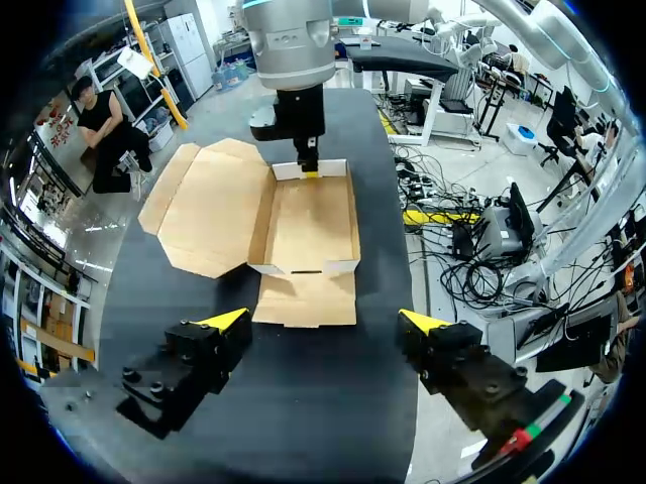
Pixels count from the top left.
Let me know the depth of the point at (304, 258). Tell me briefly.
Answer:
Estimated at 315 mm.
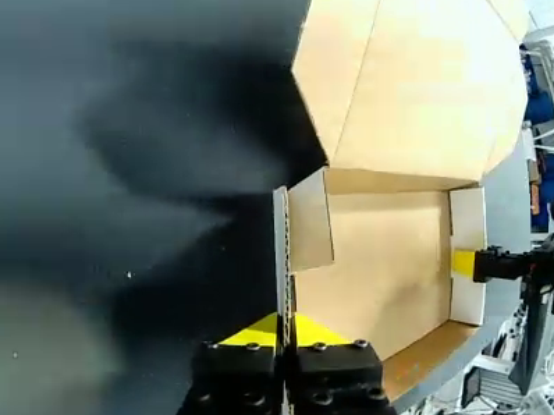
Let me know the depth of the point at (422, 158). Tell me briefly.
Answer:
Estimated at 160 mm.
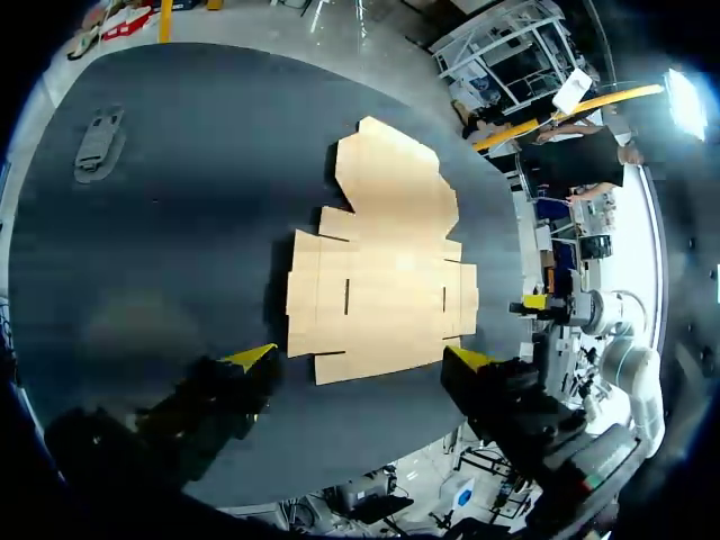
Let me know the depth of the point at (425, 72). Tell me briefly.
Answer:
Estimated at 1920 mm.
